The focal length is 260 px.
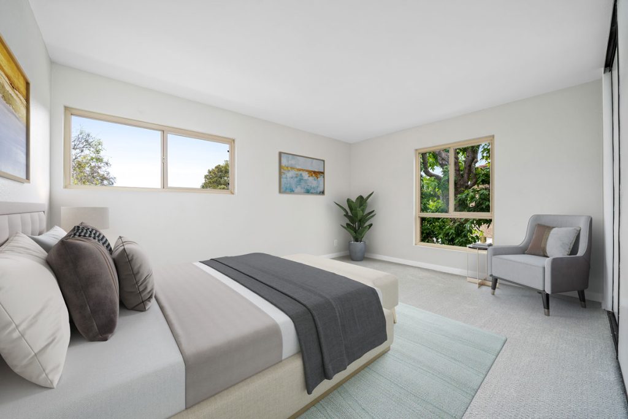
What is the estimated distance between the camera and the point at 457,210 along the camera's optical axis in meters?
4.23

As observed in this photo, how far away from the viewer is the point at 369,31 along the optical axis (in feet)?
7.10

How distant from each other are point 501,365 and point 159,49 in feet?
12.4

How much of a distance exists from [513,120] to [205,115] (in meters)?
4.26

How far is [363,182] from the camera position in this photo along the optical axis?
5.50 m

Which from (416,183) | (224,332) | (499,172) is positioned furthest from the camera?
(416,183)

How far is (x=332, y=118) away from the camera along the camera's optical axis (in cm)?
424

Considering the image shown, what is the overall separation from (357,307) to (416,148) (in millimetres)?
3795

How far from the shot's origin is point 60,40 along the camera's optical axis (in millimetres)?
2295

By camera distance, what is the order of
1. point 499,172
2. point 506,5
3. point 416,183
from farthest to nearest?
1. point 416,183
2. point 499,172
3. point 506,5

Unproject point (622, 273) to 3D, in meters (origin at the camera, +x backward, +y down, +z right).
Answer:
(-1.61, 0.40, 1.92)

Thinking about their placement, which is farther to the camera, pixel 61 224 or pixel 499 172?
pixel 499 172

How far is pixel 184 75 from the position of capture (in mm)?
2859

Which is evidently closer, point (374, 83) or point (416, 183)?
point (374, 83)

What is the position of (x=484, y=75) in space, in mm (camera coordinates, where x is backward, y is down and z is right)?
(-2834, -1473, 1874)

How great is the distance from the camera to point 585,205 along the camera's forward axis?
3.00 meters

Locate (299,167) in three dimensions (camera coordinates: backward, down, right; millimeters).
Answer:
(-4844, -782, -270)

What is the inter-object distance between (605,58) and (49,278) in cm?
446

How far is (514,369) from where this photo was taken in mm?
1729

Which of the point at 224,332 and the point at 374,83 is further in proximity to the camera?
the point at 374,83

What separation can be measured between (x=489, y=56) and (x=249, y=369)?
3.23 meters

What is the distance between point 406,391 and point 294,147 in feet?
13.2

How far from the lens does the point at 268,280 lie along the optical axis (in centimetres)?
181
